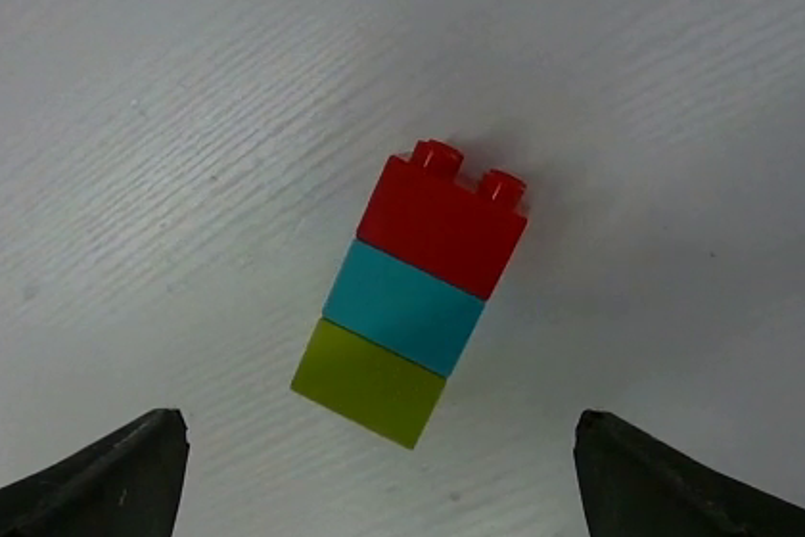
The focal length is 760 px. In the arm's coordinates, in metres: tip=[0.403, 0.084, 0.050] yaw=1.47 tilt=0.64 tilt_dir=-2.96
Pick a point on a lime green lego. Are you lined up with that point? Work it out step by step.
Lime green lego: at (355, 378)
Where the gripper would land if lowered straight down: (394, 398)
Offset right in the picture: about -0.008 m
Offset up in the picture: about 0.004 m
Picture right, in the arm's axes = (cos(yaw), sin(yaw)) = (cos(1.47), sin(1.47)) = (0.101, 0.995)
Picture up, in the arm's axes = (-sin(yaw), cos(yaw)) = (-0.995, 0.101)
Move = offset right * picture right + offset up * picture up = -0.008 * (0.101, 0.995) + 0.004 * (-0.995, 0.101) = (-0.005, -0.008) m
Target = tip + move = (0.403, 0.084) + (-0.005, -0.008) = (0.398, 0.076) m
Distance to move = sqrt((-0.005)^2 + (-0.008)^2) = 0.009 m
Lined up (within 0.02 m)? 0.009 < 0.02, so yes
